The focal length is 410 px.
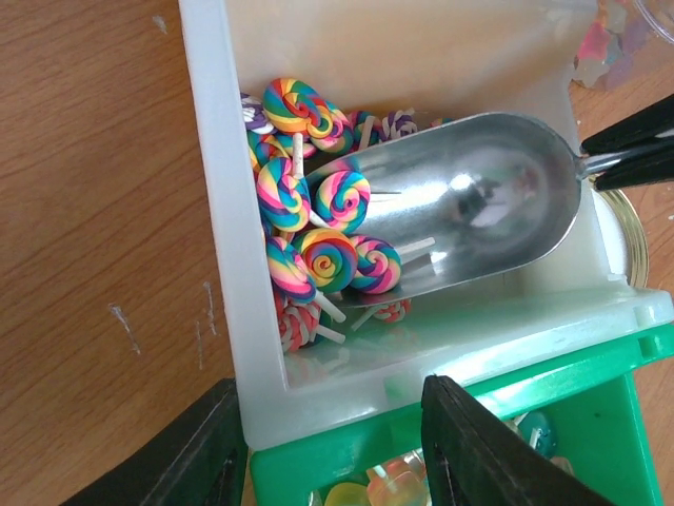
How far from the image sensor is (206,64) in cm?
8.9

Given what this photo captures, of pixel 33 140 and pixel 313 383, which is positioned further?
pixel 33 140

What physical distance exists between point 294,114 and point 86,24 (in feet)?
0.306

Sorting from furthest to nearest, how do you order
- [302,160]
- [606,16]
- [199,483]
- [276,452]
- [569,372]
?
1. [606,16]
2. [302,160]
3. [569,372]
4. [276,452]
5. [199,483]

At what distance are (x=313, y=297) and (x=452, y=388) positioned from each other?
5.4 centimetres

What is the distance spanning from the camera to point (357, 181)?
0.507 ft

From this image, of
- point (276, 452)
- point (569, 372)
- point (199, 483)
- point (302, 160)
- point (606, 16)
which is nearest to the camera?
point (199, 483)

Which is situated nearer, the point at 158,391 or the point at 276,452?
the point at 276,452

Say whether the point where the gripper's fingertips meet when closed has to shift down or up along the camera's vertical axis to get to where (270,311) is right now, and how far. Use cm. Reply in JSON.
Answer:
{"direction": "up", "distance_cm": 2.2}

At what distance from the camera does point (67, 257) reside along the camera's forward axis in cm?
14.4

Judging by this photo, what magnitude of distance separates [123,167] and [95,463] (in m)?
0.105

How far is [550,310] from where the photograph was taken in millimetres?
134

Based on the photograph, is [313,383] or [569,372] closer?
[313,383]

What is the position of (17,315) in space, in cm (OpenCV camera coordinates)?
(-10.6, 2.0, 13.6)

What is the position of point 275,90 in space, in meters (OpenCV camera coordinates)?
(-0.020, -0.056, 0.140)

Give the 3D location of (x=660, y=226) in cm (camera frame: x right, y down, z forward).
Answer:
(21.2, -1.9, 26.3)

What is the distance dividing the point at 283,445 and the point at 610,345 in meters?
0.101

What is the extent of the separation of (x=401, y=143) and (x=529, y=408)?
3.86 inches

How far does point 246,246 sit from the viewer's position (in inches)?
3.44

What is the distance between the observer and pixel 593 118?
25.5 cm

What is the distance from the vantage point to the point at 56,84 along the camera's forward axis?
150 mm

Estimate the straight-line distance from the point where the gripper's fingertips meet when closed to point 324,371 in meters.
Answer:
0.009

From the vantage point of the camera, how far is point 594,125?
25.5 centimetres

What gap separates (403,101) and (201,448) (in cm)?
16.2

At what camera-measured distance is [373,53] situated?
145 millimetres

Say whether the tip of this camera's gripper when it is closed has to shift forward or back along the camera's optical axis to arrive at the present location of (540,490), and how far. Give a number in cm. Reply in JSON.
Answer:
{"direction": "back", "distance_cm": 4.5}

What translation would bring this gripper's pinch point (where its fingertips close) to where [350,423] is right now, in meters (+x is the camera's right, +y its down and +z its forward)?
(0.003, 0.003, -0.005)
